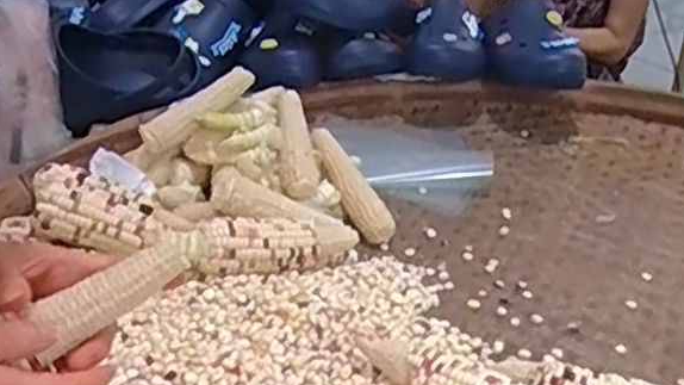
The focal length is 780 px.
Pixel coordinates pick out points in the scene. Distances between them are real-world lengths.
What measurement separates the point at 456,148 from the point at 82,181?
19.96 inches

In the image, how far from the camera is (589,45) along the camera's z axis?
1.598 m

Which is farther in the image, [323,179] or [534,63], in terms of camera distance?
[534,63]

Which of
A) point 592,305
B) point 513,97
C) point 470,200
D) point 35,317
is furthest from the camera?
point 513,97

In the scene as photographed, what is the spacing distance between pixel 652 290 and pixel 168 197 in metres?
0.513

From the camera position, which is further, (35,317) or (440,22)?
(440,22)

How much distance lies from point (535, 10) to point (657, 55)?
0.730 meters

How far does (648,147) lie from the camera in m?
1.126

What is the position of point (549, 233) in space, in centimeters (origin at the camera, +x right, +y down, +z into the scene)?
(24.4, 4.8, 91.5)

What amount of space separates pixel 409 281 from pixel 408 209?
171 millimetres

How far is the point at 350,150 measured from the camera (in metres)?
1.021

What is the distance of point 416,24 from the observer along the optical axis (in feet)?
3.810

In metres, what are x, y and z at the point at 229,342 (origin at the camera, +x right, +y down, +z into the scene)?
(-0.094, 0.125, 0.652)

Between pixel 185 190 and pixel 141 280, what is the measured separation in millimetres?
397

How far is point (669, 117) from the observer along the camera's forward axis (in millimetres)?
1155

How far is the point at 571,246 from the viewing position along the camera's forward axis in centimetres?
88.7

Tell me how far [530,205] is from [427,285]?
10.15 inches

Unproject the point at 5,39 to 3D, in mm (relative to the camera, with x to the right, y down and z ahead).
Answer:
(-336, -152, 784)

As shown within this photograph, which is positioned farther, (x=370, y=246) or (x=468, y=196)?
(x=468, y=196)

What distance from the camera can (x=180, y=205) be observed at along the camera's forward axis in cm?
82.0

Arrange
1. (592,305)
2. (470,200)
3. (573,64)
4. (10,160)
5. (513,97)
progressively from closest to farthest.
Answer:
(592,305) → (10,160) → (470,200) → (573,64) → (513,97)

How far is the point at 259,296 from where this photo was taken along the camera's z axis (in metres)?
0.709

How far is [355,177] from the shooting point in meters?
0.892
